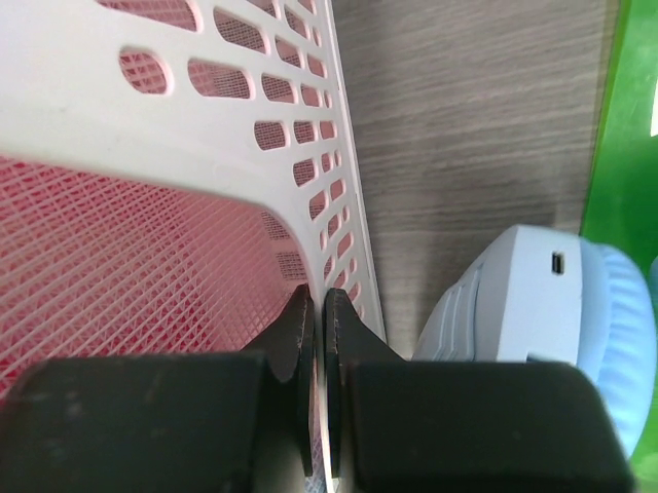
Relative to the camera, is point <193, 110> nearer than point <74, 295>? Yes.
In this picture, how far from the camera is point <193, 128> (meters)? About 0.077 metres.
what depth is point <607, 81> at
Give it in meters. About 0.151 metres.
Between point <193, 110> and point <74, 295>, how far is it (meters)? About 0.127 metres.
